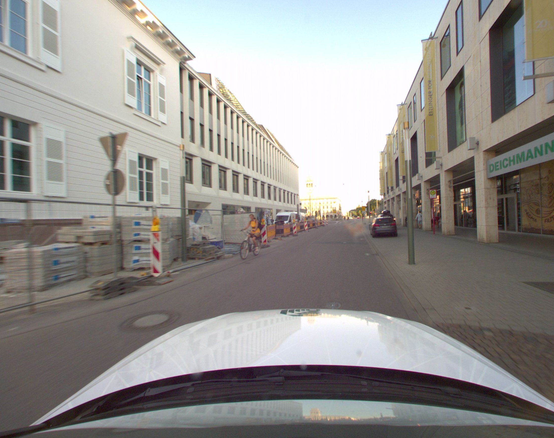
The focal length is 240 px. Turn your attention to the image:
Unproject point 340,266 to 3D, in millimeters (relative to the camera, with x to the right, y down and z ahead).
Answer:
(1991, 1459, 7410)

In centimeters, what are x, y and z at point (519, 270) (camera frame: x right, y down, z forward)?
(599, 127, 557)

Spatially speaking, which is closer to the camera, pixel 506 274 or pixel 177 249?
pixel 506 274

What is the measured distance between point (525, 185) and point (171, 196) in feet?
68.4

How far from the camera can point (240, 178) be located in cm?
2716

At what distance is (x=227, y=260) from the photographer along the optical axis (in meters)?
9.38

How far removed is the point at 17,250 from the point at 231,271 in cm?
529

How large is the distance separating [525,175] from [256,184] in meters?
25.6

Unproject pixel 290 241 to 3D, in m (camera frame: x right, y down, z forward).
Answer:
(0.98, 1.53, 17.11)

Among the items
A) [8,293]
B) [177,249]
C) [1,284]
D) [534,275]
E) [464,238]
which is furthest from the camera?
[464,238]

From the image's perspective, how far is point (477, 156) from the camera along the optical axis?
437 inches

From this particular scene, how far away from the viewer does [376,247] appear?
39.0 ft

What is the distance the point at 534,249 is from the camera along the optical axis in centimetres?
808

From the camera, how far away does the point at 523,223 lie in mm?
12664

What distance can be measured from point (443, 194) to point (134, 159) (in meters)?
19.2

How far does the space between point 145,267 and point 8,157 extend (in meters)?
6.27

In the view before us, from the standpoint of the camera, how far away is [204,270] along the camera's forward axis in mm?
7654

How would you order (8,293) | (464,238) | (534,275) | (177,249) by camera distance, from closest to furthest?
(534,275) < (8,293) < (177,249) < (464,238)

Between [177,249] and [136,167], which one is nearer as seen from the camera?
[177,249]

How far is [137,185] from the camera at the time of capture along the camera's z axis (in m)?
13.8

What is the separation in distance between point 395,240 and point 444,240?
8.69 ft

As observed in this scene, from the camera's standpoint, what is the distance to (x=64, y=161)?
10.6 meters

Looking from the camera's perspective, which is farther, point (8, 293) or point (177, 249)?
point (177, 249)
